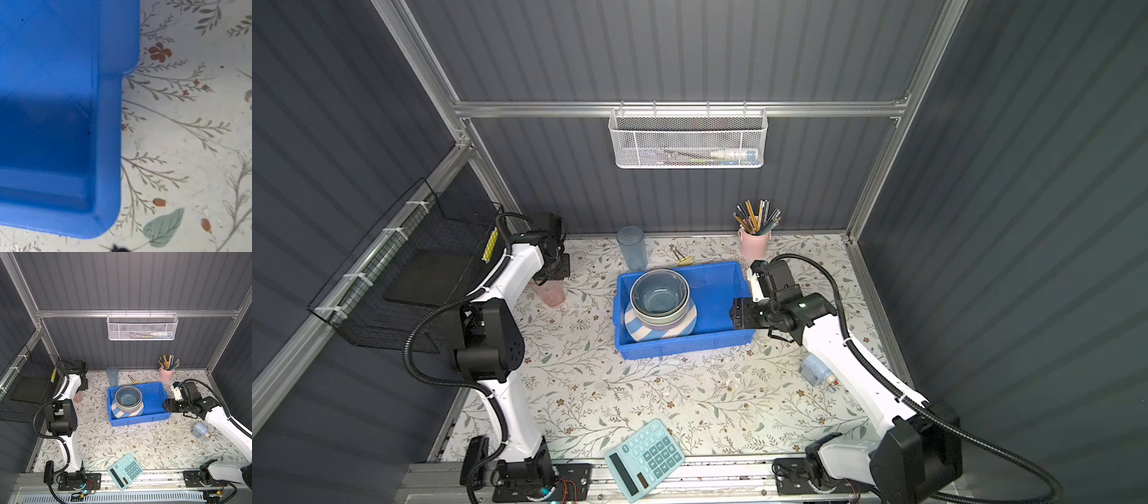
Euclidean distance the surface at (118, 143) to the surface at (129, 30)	5.3 cm
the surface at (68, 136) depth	26.0 cm
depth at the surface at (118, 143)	17.2 cm
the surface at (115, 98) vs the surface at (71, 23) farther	The surface at (71, 23)
